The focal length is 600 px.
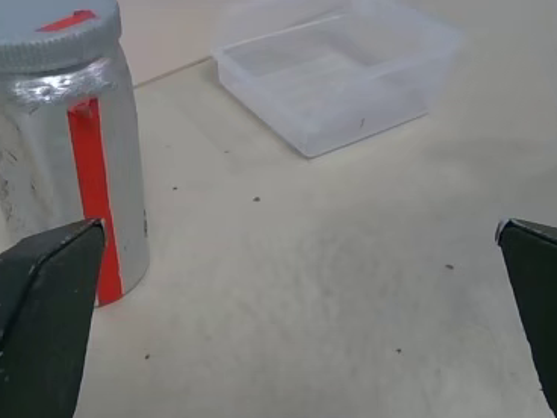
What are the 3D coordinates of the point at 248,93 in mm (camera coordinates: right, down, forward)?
(-16, -62, 317)

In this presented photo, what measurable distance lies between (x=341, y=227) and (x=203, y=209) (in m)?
0.06

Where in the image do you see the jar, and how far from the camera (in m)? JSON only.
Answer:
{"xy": [56, 127], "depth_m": 0.174}

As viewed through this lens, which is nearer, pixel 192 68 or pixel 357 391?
pixel 357 391

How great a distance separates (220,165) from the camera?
29.7 cm

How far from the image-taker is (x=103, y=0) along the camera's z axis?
0.586 ft

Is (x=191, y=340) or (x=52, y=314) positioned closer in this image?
(x=52, y=314)

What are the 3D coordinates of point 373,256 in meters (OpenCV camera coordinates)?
(0.040, 0.020, 0.257)

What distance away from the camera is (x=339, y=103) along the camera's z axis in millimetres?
292

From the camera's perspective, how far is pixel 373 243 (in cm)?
26.4

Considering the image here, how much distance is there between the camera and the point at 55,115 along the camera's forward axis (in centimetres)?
17.1

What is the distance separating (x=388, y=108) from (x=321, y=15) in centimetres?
11.8

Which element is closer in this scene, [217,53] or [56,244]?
[56,244]

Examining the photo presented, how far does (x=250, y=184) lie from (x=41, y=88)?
0.13 meters

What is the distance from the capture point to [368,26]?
15.76 inches

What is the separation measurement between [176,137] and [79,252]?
9.11 inches

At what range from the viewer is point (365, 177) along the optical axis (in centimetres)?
29.9

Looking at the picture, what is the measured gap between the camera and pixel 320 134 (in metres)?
0.29
